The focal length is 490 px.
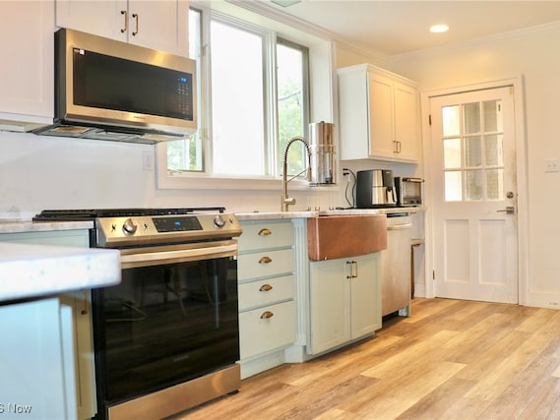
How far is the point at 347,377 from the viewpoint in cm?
257

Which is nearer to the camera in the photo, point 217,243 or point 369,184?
point 217,243

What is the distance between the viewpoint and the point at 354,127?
13.7 feet

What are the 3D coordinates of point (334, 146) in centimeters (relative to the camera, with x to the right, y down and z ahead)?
(40, -48, 363)

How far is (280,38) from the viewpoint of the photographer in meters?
3.97

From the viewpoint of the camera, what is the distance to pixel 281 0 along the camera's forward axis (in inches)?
135

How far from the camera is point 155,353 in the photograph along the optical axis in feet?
6.78

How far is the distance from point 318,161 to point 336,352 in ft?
4.43

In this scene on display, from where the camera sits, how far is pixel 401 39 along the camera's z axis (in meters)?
4.40

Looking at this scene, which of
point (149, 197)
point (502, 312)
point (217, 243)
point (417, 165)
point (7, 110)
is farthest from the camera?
point (417, 165)

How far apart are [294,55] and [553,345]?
2908 mm

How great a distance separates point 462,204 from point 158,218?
10.8 feet

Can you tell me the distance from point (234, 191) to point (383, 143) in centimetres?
160

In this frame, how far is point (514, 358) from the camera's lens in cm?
279

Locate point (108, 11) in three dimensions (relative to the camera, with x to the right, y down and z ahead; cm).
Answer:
(-78, -91, 226)

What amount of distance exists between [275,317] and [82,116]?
1400 mm

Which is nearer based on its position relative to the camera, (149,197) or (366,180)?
(149,197)

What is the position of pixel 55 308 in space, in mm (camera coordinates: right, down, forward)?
(-264, 116, 583)

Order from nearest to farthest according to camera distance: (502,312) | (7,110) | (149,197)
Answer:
(7,110) → (149,197) → (502,312)

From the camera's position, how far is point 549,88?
4073mm

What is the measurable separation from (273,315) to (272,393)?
1.41 ft

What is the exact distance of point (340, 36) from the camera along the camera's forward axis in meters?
4.23

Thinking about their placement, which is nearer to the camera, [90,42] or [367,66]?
[90,42]
